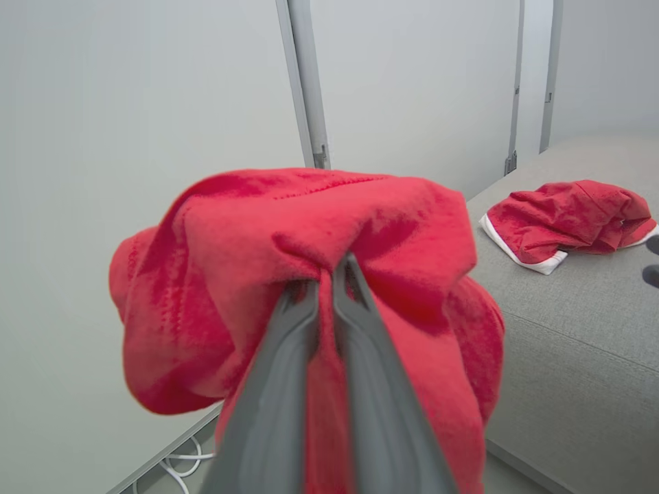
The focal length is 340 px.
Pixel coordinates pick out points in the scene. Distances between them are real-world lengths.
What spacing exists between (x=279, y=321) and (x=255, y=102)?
589 mm

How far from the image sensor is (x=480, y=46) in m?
1.077

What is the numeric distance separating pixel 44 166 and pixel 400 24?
78.8 centimetres

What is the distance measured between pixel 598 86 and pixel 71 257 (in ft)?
5.086

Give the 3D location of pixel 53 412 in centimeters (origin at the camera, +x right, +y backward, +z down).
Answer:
(-40.1, -48.2, 24.1)

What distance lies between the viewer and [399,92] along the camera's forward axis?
853 mm

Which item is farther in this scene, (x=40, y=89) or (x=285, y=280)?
(x=40, y=89)

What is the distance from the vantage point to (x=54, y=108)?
403mm

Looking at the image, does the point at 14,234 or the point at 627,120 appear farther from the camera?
the point at 627,120

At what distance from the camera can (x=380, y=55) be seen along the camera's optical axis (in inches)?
30.46

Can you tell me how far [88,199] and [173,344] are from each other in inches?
17.53

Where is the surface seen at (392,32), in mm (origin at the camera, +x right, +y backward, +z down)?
(150, -780, -513)

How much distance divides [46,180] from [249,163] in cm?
29.4

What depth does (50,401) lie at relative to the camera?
1.564 feet

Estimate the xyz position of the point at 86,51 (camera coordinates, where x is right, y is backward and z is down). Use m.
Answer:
(-0.308, -0.410, -0.249)

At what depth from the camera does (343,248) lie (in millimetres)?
94

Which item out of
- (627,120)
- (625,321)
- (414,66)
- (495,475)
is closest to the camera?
(625,321)

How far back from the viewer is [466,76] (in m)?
1.057

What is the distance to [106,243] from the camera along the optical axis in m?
0.481

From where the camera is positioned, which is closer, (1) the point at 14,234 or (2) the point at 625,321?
(2) the point at 625,321

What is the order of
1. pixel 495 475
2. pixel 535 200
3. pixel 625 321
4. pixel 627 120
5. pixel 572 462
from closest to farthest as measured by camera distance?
pixel 625 321 < pixel 572 462 < pixel 535 200 < pixel 495 475 < pixel 627 120

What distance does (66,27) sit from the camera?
38.9 centimetres

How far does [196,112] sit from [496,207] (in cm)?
50.6
